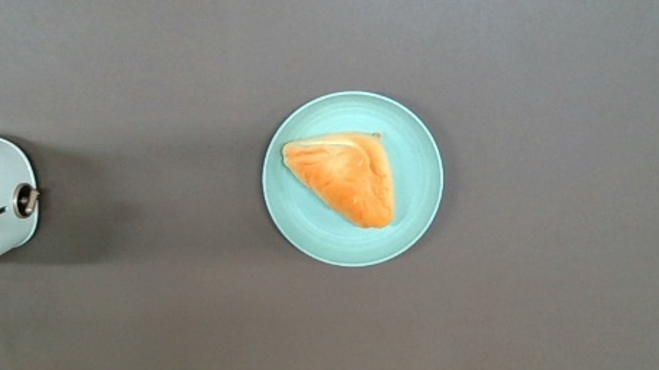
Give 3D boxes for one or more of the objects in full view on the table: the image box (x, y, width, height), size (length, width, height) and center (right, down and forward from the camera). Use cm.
- light blue plate: [262, 92, 181, 174]; [19.6, 19.3, 1.9]; [2.6, -0.5, 62.8] cm

